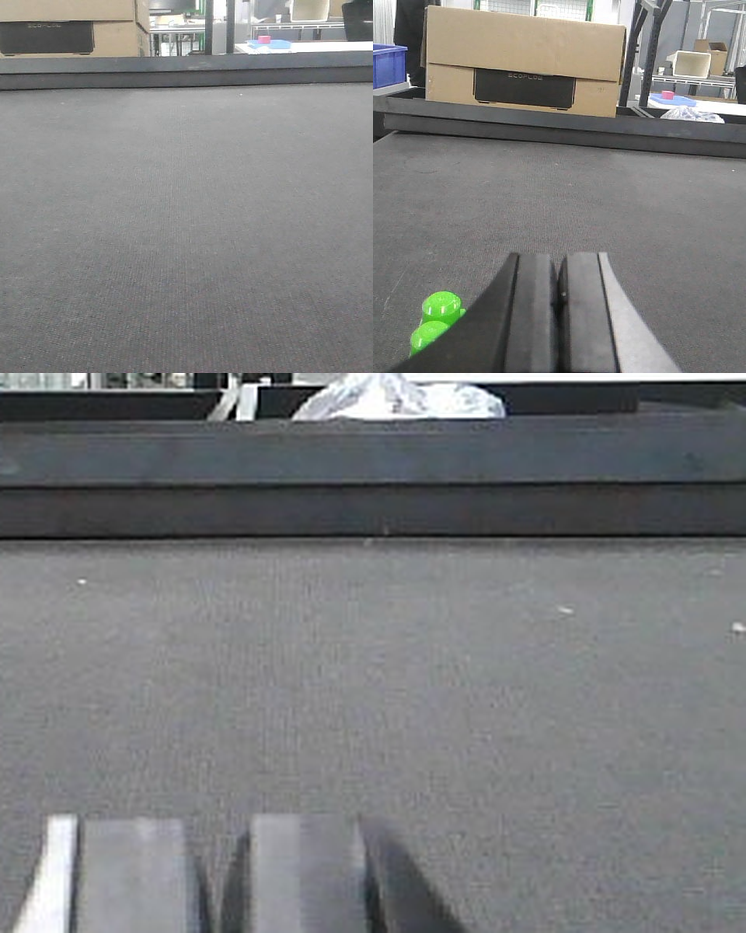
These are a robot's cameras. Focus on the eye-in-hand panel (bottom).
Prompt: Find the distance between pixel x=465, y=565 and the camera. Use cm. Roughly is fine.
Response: about 87 cm

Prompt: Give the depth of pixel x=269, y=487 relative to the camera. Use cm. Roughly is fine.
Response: about 92 cm

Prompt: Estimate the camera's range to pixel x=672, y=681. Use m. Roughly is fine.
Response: about 0.67 m

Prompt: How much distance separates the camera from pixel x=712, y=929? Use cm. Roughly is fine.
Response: about 46 cm

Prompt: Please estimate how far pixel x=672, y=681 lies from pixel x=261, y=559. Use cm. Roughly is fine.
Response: about 31 cm

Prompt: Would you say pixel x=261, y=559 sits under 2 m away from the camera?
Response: yes

